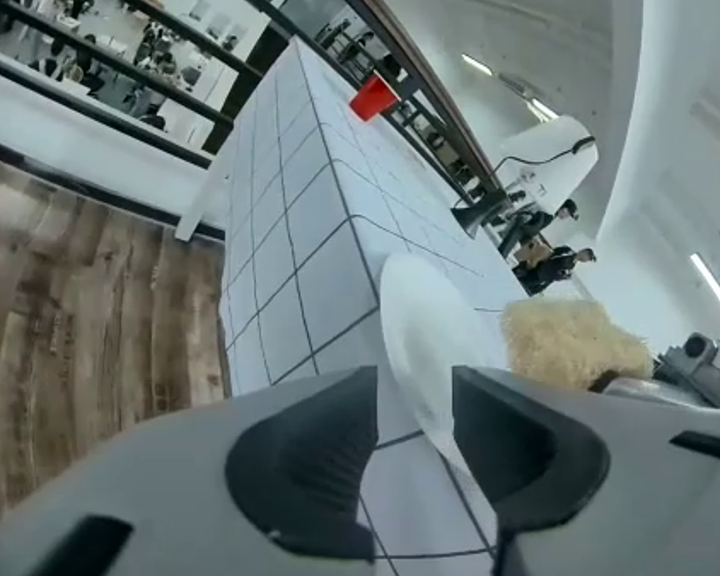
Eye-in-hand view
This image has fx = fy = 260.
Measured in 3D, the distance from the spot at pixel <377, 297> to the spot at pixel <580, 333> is 11.9 centimetres.
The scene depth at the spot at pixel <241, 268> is 28.8 centimetres.
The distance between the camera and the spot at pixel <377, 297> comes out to 15.1 centimetres.
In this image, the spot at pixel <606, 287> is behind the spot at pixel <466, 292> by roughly 295.4 centimetres.
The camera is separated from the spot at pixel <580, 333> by 11.3 centimetres.
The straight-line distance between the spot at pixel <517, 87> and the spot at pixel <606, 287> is 426.4 centimetres.
